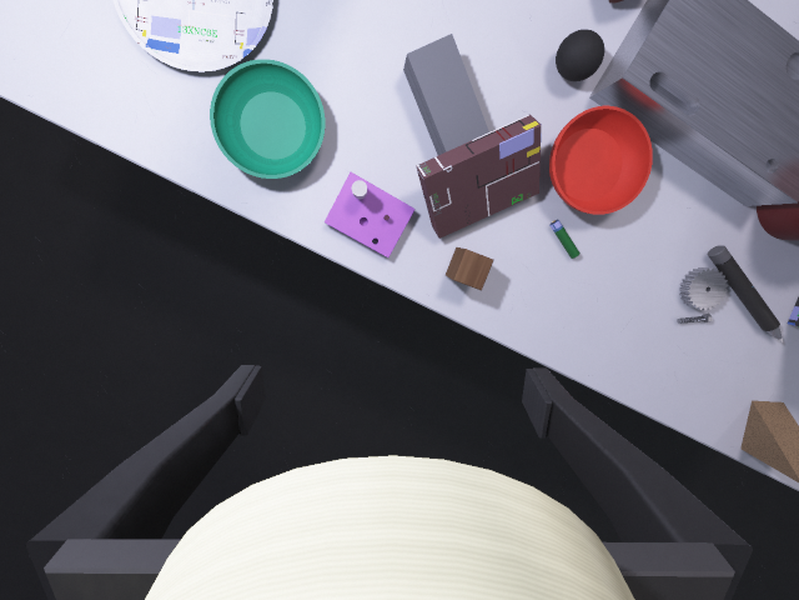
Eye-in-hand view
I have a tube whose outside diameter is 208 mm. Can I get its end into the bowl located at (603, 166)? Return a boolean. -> False
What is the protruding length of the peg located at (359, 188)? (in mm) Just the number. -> 34
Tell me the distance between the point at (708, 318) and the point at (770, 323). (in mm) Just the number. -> 69
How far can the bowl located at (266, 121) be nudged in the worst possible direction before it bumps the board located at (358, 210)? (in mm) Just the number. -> 35
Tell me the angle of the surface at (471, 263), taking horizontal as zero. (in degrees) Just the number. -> 0
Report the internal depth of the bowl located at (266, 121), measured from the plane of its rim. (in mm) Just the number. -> 21
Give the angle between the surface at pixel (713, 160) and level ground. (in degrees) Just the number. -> 90
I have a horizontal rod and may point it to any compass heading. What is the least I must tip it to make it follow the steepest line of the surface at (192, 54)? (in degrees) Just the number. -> 15
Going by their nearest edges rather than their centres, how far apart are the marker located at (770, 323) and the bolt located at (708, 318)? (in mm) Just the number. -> 35
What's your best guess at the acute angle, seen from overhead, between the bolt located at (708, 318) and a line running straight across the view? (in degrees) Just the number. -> 5
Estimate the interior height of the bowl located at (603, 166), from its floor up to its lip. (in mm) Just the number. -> 26
